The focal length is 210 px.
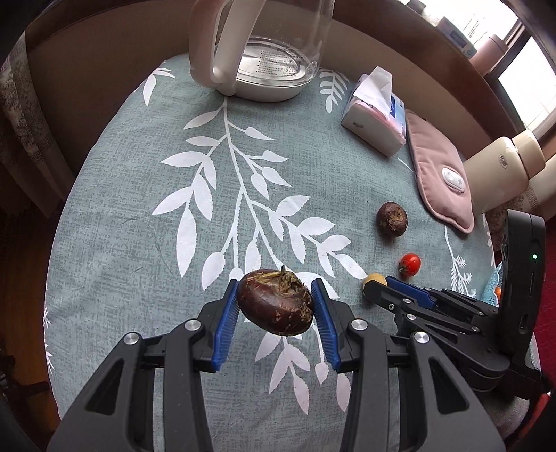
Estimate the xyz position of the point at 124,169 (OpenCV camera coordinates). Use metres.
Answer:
(-0.140, -0.056, 0.156)

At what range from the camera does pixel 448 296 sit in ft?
0.468

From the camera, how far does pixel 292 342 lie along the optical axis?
6.38 inches

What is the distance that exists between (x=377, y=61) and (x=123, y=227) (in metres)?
0.505

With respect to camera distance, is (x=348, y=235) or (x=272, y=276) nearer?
(x=272, y=276)

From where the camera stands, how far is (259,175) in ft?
0.654

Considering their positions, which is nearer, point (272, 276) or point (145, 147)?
point (272, 276)

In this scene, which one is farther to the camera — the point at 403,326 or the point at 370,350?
the point at 403,326

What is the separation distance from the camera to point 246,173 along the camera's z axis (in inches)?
7.71

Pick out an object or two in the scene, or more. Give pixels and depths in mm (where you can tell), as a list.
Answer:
- dark brown water chestnut (276, 301)
- table (139, 243): 147 mm

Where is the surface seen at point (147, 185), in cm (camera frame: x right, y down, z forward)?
(-11.3, -3.9, 16.0)

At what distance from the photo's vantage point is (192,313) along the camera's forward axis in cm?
14.6

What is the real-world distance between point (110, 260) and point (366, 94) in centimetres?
34.9

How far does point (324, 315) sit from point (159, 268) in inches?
5.01

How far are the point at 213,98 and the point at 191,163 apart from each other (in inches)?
4.40

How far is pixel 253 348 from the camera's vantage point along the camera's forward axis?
152 millimetres

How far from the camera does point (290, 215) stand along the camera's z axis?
19.7 centimetres

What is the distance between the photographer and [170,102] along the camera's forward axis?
7.69 inches
